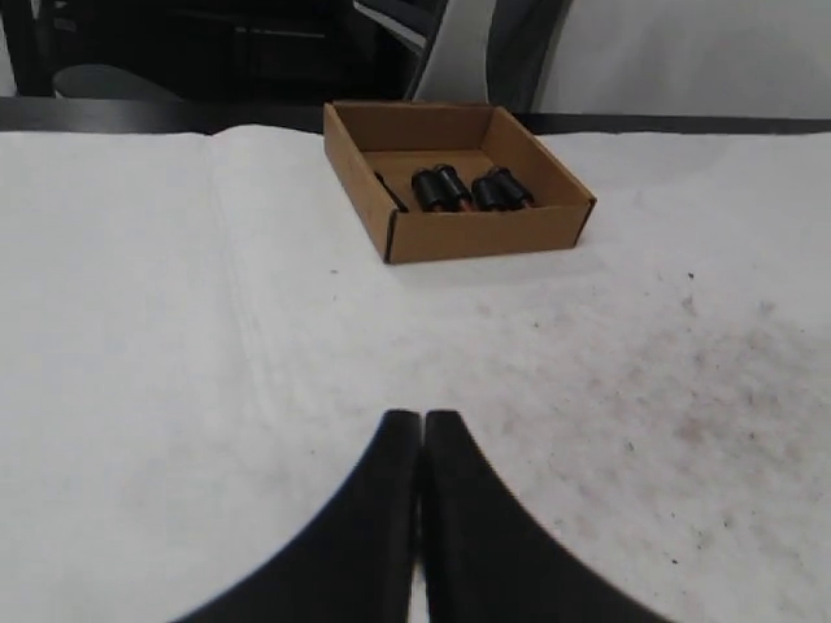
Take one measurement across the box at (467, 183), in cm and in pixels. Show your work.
True size ≈ 17.3 cm
Edge pixels: (340, 183), (581, 183)
Size in the image = 581 − 340 = 241 px
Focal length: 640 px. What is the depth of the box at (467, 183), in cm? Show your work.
Distance = focal length × true size ÷ size in the image = 640 × 17.3 ÷ 241 = 45.9 cm
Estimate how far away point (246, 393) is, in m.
0.306
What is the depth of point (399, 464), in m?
0.093
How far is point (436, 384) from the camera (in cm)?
33.3
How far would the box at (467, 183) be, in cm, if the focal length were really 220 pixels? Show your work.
Distance = focal length × true size ÷ size in the image = 220 × 17.3 ÷ 241 = 15.8 cm
